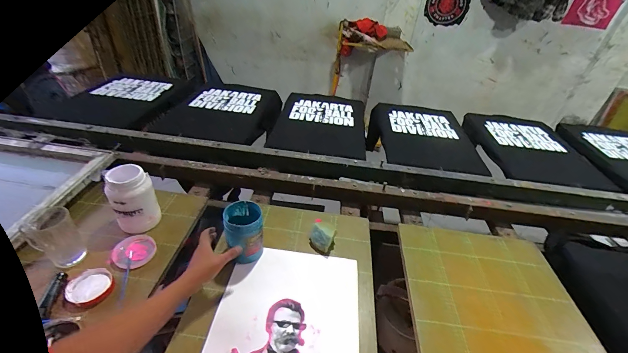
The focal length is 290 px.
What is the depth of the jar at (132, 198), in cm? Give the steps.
Endpoints: (118, 165), (147, 231)
Actual size ≈ 18.3 cm
Apparent size = √((147 − 118)² + (231 − 165)²) = 72 px
Depth = focal length × actual size / apparent size = 290 × 18.3 / 72 = 73.7 cm
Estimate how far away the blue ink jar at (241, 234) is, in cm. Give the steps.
Endpoints: (243, 200), (242, 264)
Actual size ≈ 15.2 cm
Apparent size = √((243 − 242)² + (264 − 200)²) = 64 px
Depth = focal length × actual size / apparent size = 290 × 15.2 / 64 = 68.9 cm
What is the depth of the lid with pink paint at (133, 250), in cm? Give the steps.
Endpoints: (111, 251), (156, 251)
Actual size ≈ 10.9 cm
Apparent size = 156 − 111 = 45 px
Depth = focal length × actual size / apparent size = 290 × 10.9 / 45 = 70.2 cm
